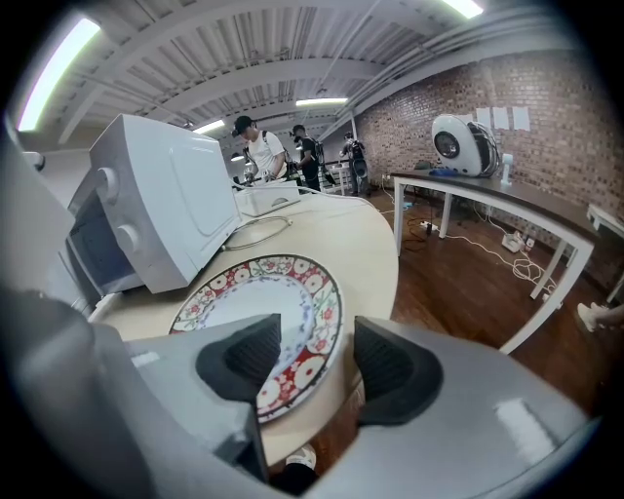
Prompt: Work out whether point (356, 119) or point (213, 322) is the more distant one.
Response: point (356, 119)

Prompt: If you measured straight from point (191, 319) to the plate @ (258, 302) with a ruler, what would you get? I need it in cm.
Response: 8.2

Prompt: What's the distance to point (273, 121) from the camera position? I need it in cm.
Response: 346.8

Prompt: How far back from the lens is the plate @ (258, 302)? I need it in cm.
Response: 14.3

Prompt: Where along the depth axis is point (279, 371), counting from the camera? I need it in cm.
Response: 7.4

